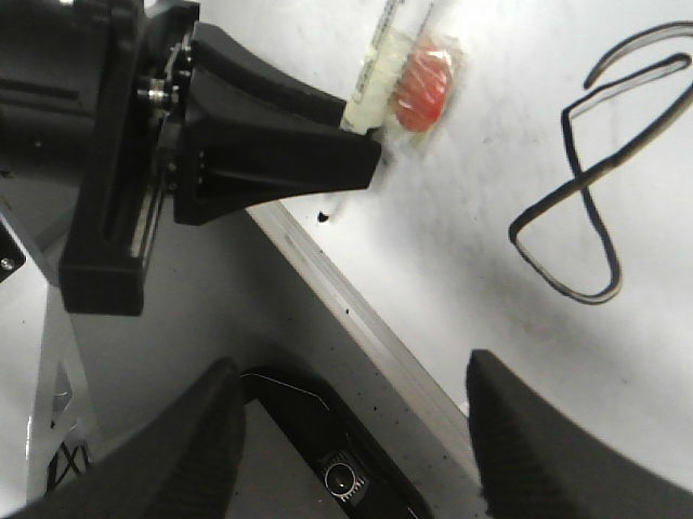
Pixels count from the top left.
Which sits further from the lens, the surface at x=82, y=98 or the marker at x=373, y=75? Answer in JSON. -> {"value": "marker at x=373, y=75"}
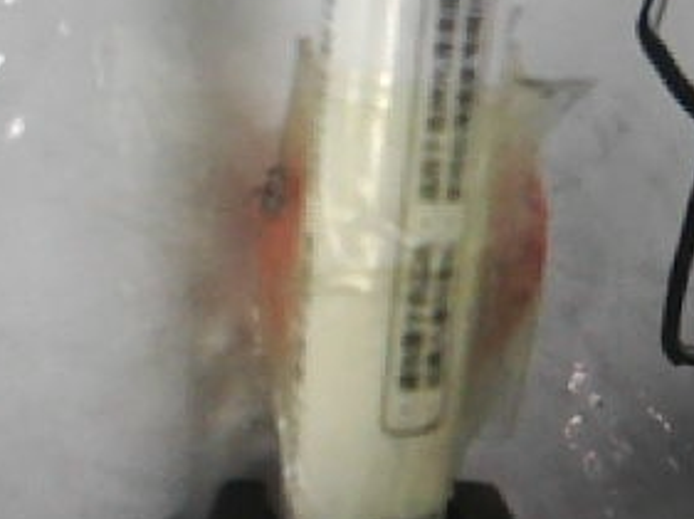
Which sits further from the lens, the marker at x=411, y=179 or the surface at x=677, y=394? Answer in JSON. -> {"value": "surface at x=677, y=394"}
